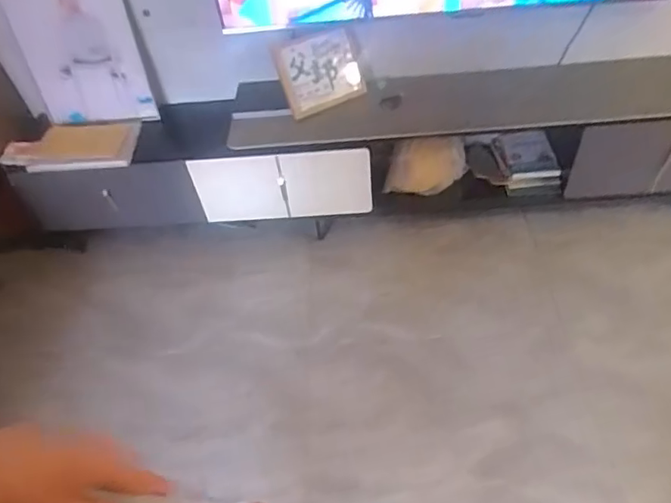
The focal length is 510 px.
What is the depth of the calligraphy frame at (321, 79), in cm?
160.7
